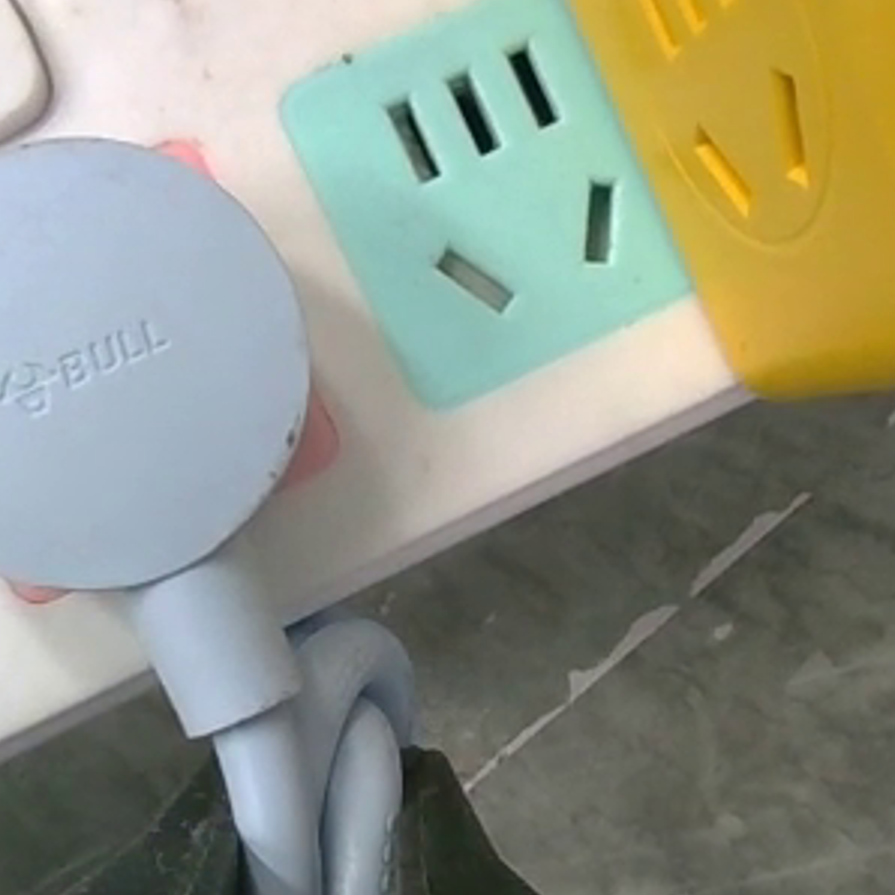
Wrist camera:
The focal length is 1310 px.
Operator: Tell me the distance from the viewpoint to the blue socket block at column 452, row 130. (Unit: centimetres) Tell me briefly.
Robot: I'd say 12cm.
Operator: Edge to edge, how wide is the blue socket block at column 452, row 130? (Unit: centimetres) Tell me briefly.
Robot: Just about 3cm.
